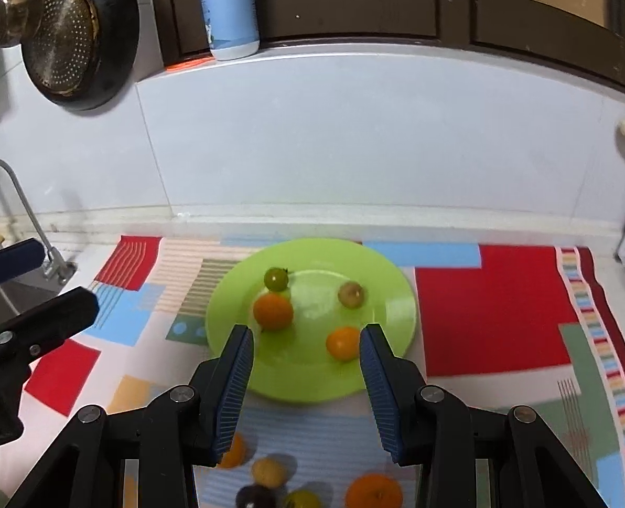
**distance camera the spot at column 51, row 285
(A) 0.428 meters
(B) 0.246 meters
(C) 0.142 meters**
A

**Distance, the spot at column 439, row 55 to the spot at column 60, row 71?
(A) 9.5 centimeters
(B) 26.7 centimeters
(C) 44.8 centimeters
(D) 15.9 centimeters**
C

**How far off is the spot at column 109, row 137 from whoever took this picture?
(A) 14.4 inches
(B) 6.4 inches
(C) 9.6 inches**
A

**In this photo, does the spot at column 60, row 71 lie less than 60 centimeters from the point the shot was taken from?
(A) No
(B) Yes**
B

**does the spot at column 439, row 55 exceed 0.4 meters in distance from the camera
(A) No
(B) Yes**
A

